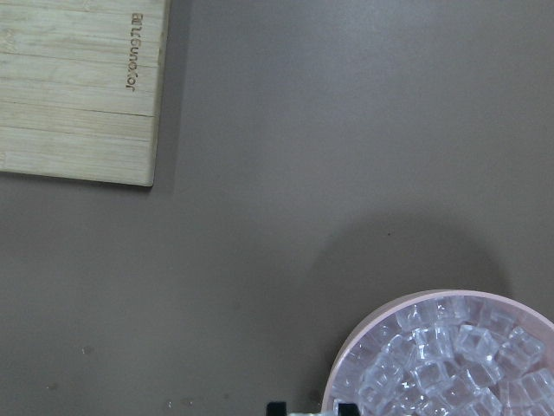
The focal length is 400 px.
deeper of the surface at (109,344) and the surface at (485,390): The surface at (109,344).
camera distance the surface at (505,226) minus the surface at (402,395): 0.049 m.
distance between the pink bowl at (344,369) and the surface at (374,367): 0.026 m.
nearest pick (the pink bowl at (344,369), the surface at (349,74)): The pink bowl at (344,369).
